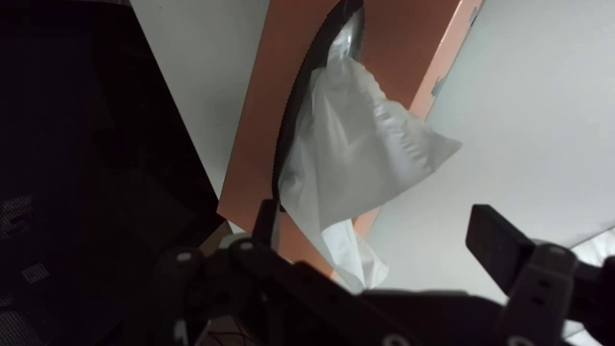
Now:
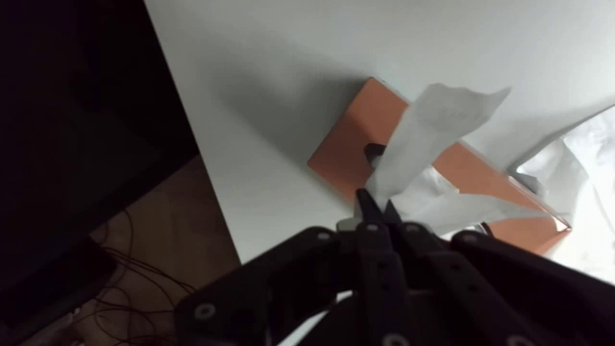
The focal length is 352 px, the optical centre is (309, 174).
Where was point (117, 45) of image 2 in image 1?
[139, 94]
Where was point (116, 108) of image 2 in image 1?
[142, 166]
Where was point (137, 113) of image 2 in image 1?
[164, 168]
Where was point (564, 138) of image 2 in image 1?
out of view
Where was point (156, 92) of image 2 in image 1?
[184, 141]
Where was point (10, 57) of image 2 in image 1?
[25, 130]
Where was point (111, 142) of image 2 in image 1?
[136, 208]
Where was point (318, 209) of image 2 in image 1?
hidden
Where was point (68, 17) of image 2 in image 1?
[85, 73]
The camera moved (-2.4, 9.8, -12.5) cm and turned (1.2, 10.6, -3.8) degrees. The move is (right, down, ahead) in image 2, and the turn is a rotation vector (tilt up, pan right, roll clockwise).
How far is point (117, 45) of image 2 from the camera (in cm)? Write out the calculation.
In image 1: (139, 94)
Lens distortion: small
With the camera's turn undone = (139, 94) rotated by (-1.2, -10.6, 3.8) degrees = (57, 78)
Shift in x = 57 − 117 = -60 px
Pixels from centre = 57 − 309 = -252 px
Depth = (focal length × move right − pixels from centre × move ahead) / shift = (352 × (-2.4) − (-252) × (-12.5)) / (-60) = (-844.8 − 3150) / (-60) = -3994.8 / (-60) = 66.6 cm
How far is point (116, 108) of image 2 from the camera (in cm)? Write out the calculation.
In image 1: (142, 166)
Lens distortion: small
With the camera's turn undone = (142, 166) rotated by (-1.2, -10.6, 3.8) degrees = (54, 158)
Shift in x = 54 − 116 = -62 px
Pixels from centre = 54 − 309 = -255 px
Depth = (focal length × move right − pixels from centre × move ahead) / shift = (352 × (-2.4) − (-255) × (-12.5)) / (-62) = (-844.8 − 3187.5) / (-62) = -4032.3 / (-62) = 65.0 cm
